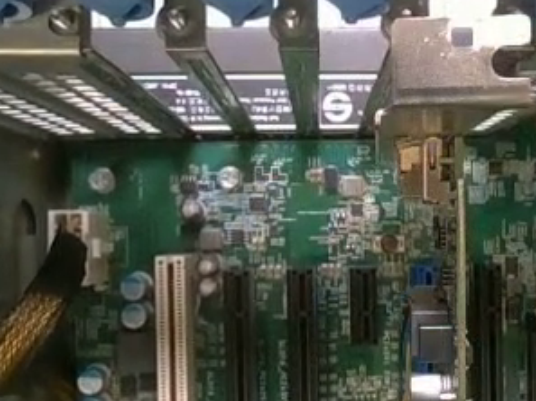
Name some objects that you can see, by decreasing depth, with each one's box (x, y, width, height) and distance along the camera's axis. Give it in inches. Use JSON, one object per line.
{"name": "black memory slot", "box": [348, 267, 33, 78], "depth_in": 9.3}
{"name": "blue cylindrical capacitor", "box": [119, 271, 34, 31], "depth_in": 9.0}
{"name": "blue cylindrical capacitor", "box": [76, 363, 34, 33], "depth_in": 8.9}

